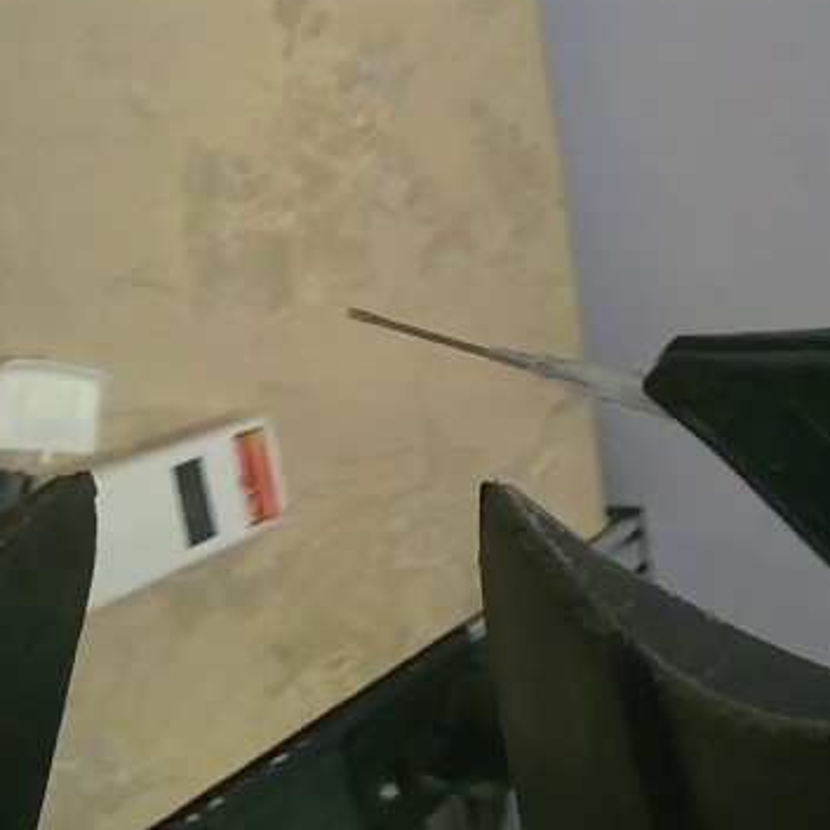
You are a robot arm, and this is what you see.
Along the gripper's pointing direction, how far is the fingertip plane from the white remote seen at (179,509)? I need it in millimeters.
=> 133
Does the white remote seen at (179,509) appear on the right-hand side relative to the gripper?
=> No
